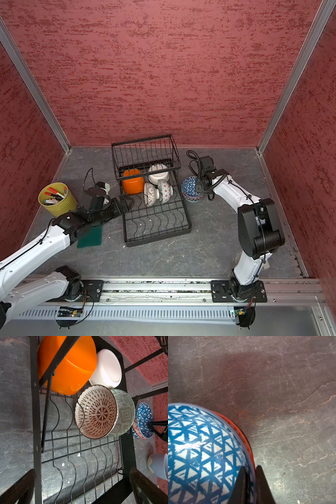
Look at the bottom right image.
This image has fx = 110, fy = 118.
Query: How far forward along the gripper's pointing direction does the blue triangle-patterned bowl at <176, 459> sit relative to the gripper's fingertips? Report lengths in m.
Result: 0.022 m
Query: So is the blue triangle-patterned bowl at <176, 459> left of the fingers, or right of them?
Result: left
